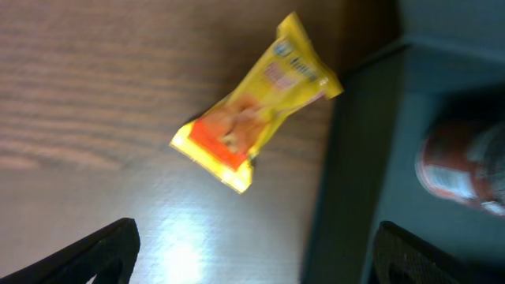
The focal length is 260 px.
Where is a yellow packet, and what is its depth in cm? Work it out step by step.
Position in the image: (288, 80)
Edges: (205, 168), (315, 53)
Apparent span = √((315 - 205)² + (168 - 53)²) = 159 px
True span ≈ 11.4 cm
Depth = focal length × true span / apparent span = 260 × 11.4 / 159 = 18.6 cm
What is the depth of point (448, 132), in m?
0.196
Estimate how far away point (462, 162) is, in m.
0.174
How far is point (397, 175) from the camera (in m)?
0.212
